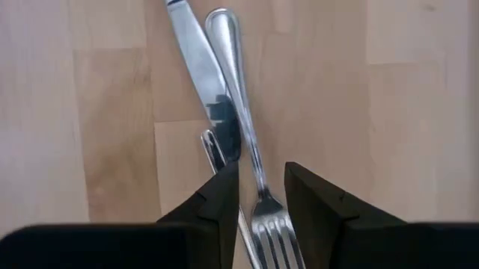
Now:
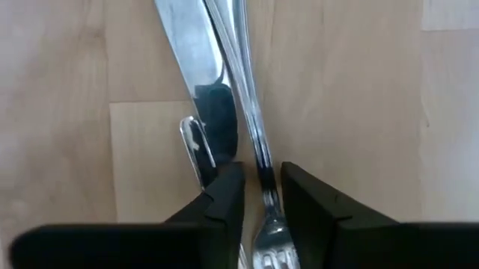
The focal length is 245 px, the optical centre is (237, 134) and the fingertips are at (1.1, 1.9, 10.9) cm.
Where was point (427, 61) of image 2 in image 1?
[371, 87]
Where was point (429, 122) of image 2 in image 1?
[375, 129]
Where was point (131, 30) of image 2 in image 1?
[167, 76]
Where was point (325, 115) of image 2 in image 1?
[298, 125]
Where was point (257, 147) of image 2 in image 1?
[251, 149]
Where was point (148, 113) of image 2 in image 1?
[180, 128]
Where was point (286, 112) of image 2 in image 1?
[270, 124]
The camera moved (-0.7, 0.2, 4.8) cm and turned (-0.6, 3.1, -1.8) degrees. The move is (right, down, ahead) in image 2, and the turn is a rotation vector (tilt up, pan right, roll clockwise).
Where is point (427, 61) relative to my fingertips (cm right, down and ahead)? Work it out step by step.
In image 1: (371, 87)
Lens distortion: small
With the camera's turn undone = (371, 87) rotated by (0.6, -3.1, 1.8) degrees = (356, 90)
Shift in x = 356 - 427 = -71 px
Pixels from centre = 356 - 237 = 119 px
Depth = (focal length * move right - pixels from centre * move ahead) / shift = (245 * (-0.7) - 119 * 4.8) / (-71) = (-171.5 - 571.2) / (-71) = -742.7 / (-71) = 10.5 cm
Right of the camera: about 8.3 cm
Down from the camera: about -3.2 cm
Offset = (right, down, depth) - fingertips = (8.3, -3.2, 10.5) - (1.1, 1.9, 10.9) = (7.2, -5.1, -0.4) cm
Would closing now pinch that exact spot? no
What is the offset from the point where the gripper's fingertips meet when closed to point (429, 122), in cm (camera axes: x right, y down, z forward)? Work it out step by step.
In image 1: (375, 129)
Lens distortion: small
With the camera's turn undone = (375, 129) rotated by (0.6, -3.1, 1.8) degrees = (358, 131)
Shift in x = 358 - 429 = -71 px
Pixels from centre = 358 - 237 = 121 px
Depth = (focal length * move right - pixels from centre * move ahead) / shift = (245 * (-0.7) - 121 * 4.8) / (-71) = (-171.5 - 580.8) / (-71) = -752.3 / (-71) = 10.6 cm
Right of the camera = (x - centre x) * depth / focal length = (429 - 237) * 10.6 / 245 = 8.3 cm
Down from the camera = (y - centre y) * depth / focal length = (122 - 134) * 10.6 / 245 = -0.5 cm
Offset = (right, down, depth) - fingertips = (8.3, -0.5, 10.6) - (1.1, 1.9, 10.9) = (7.2, -2.4, -0.3) cm
Would closing now pinch that exact spot? no
